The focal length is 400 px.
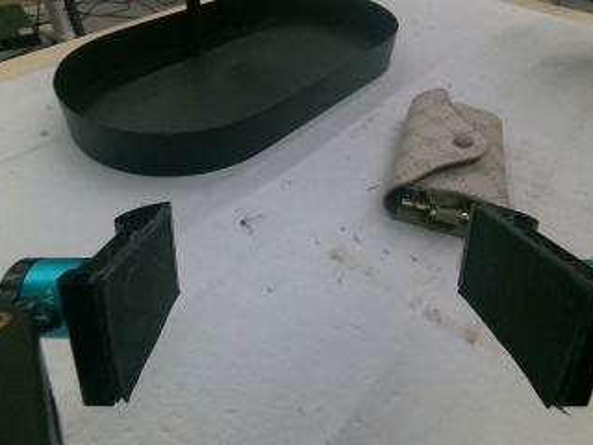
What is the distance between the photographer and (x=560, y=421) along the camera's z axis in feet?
0.503

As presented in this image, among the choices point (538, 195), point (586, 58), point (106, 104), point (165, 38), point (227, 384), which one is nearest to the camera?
point (227, 384)

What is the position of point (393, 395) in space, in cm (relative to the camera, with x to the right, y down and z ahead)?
(3.7, 6.7, 15.5)

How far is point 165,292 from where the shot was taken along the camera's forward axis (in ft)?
0.308

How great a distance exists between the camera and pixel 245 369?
15.8cm

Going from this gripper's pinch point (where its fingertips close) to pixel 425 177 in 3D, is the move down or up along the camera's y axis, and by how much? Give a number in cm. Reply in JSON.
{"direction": "up", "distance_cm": 3.1}

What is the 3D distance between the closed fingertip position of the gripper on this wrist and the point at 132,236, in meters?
0.051

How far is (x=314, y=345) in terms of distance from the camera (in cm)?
16.7

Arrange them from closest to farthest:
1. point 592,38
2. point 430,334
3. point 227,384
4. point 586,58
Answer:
point 227,384 < point 430,334 < point 586,58 < point 592,38

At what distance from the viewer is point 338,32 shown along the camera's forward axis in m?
0.397

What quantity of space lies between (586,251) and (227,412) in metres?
0.200

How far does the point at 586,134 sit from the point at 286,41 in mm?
259

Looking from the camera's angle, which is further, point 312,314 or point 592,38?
point 592,38

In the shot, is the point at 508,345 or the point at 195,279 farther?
the point at 195,279

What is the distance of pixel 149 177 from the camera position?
23.4cm

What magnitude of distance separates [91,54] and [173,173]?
0.421 feet

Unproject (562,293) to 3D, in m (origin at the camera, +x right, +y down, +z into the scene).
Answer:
(0.047, 0.013, 0.073)

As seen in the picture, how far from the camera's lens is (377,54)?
1.042 ft

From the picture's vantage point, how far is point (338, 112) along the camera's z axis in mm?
299

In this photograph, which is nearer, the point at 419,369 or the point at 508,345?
the point at 508,345

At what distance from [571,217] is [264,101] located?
0.213 meters

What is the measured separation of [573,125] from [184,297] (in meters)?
0.308

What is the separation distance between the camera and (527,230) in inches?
3.40

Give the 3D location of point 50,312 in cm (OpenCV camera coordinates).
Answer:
(-4.6, 1.7, 7.3)

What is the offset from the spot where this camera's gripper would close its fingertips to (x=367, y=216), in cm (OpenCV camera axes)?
(3.3, -1.1, 11.0)

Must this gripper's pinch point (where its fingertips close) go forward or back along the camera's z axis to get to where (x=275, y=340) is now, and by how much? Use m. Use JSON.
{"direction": "forward", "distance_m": 0.054}

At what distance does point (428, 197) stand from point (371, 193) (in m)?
0.036
